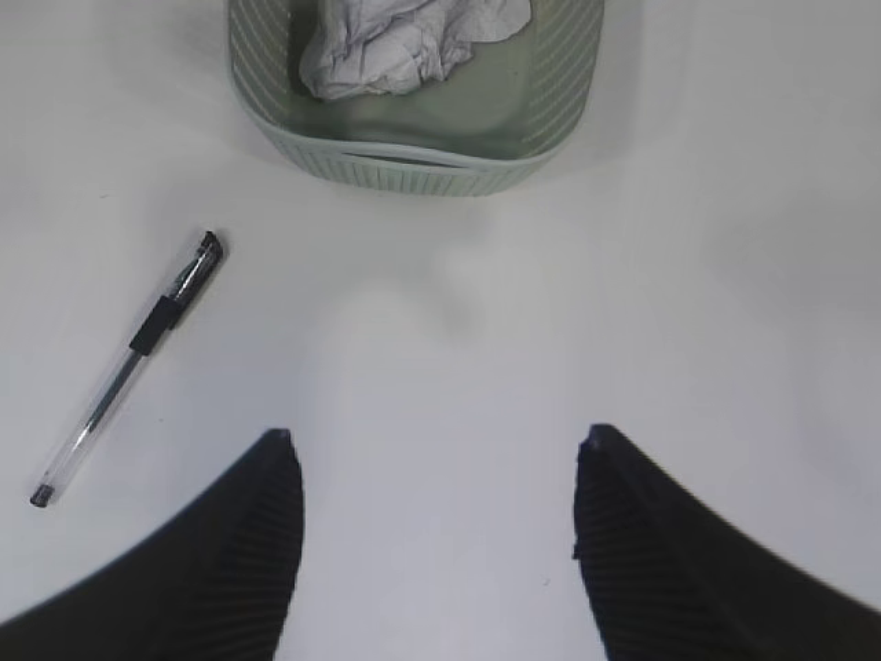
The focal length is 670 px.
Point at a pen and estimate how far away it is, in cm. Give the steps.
Location: (172, 303)
Endpoints: (35, 504), (217, 240)
Span in the image = √((217 − 35)² + (504 − 240)²) = 321 px
Real span ≈ 14.9 cm
Depth = focal length × real span ÷ span in the image = 670 × 14.9 ÷ 321 = 31.1 cm
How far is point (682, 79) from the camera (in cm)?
38.2
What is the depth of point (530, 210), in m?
0.365
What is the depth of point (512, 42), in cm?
37.4
